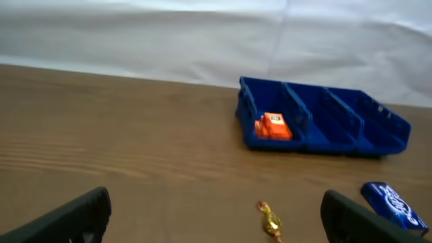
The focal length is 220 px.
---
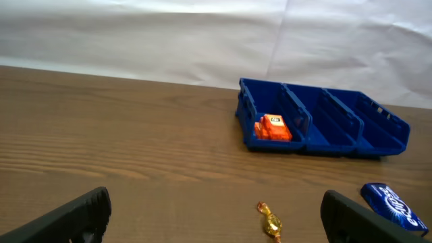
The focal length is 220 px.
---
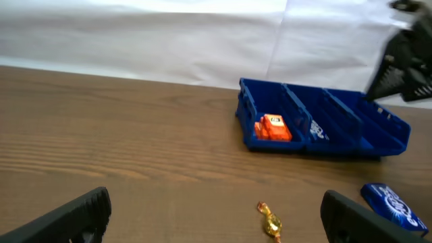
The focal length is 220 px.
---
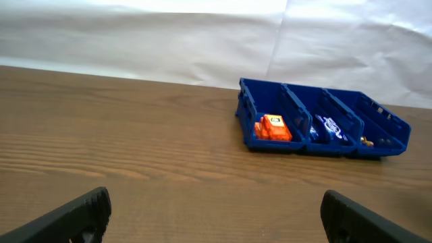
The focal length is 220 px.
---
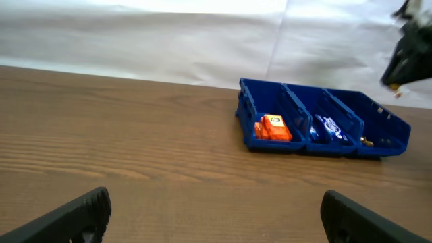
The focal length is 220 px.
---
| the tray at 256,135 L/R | right |
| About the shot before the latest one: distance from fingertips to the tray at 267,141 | 11.6 in |
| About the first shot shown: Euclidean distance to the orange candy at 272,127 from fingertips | 12.4 in |
